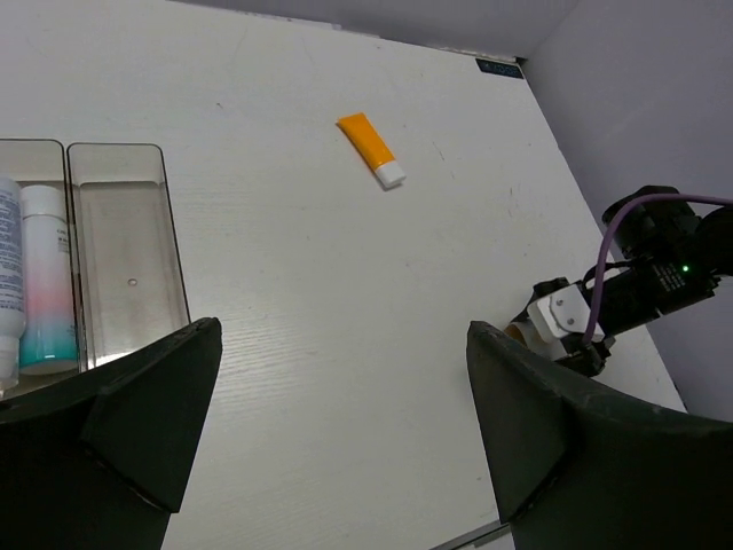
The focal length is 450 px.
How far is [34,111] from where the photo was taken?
0.452m

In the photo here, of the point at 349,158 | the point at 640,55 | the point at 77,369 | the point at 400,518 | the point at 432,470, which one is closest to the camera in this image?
the point at 77,369

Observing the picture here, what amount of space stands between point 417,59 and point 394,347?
0.503m

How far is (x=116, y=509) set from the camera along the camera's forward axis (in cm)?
8.8

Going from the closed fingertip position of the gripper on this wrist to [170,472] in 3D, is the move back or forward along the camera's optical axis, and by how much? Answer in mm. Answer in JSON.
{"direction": "back", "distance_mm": 37}

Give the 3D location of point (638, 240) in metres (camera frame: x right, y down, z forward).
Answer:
(0.270, -0.038, 0.429)

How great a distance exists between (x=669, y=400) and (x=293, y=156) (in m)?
0.632

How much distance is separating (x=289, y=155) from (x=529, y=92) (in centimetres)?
53.1

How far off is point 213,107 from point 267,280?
231 millimetres

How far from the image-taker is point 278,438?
41.8cm

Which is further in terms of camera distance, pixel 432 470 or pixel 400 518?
pixel 432 470

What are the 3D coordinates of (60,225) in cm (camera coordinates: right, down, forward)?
(-25.2, -4.6, 37.7)

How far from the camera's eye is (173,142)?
0.499 m

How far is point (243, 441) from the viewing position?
40.5cm

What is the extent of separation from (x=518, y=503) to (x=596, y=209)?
82.5 centimetres

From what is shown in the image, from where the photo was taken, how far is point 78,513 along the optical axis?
7.7cm

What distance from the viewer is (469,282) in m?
0.586

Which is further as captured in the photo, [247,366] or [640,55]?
[640,55]

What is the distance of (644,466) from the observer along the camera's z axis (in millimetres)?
56

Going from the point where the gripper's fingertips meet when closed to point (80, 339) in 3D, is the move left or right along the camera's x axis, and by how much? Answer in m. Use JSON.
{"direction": "left", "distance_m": 0.210}

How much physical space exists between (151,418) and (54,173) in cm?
42.6

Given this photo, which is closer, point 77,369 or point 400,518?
point 77,369

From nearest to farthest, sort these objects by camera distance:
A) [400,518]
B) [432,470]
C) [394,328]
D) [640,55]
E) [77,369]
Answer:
[77,369] → [400,518] → [432,470] → [394,328] → [640,55]

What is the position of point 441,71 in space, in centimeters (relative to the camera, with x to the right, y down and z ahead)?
(14.1, -34.9, 75.2)

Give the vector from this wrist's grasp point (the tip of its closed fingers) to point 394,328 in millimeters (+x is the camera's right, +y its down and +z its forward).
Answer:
(47, 39, 365)

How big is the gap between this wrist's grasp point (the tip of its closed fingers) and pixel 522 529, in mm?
76

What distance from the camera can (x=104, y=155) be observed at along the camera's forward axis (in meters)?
0.420
